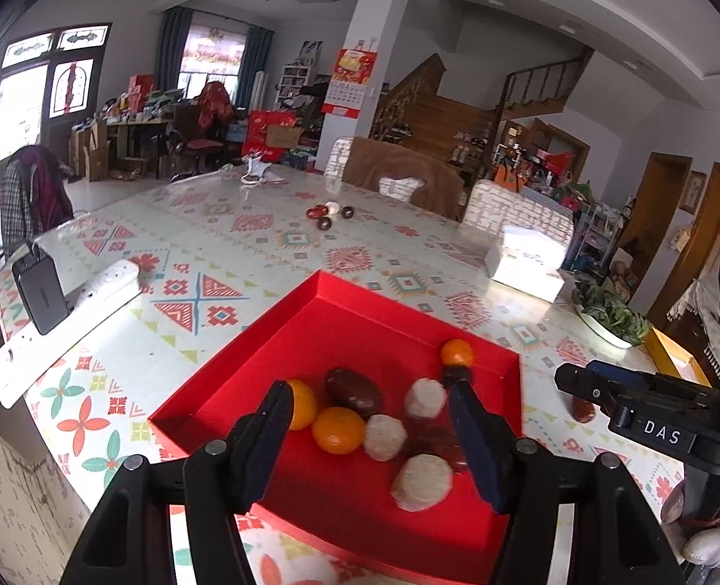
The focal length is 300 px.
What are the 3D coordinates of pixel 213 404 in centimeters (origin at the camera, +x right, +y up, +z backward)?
(-11.0, -8.1, -19.5)

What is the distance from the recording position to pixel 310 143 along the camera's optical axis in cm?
263.4

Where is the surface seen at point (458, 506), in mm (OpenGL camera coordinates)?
(68, -150, -166)

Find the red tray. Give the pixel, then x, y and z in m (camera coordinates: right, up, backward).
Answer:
[255,354], at (-0.091, -0.053, -0.247)

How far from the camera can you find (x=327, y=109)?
2356 millimetres

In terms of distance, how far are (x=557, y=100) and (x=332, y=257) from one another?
5168 mm

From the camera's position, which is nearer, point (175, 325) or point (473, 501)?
point (473, 501)

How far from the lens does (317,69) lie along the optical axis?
5.187 m

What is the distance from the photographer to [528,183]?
2.539 m

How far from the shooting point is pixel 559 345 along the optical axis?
1.236 ft

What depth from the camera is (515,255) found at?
47.9cm

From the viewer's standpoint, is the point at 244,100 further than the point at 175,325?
Yes

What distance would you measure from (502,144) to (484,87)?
2579 mm

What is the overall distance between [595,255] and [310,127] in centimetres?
379.7

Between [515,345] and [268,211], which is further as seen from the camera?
[268,211]

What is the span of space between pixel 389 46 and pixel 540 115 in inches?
116.10

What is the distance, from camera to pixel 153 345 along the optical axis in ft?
0.742

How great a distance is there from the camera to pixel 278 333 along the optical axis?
10.88 inches
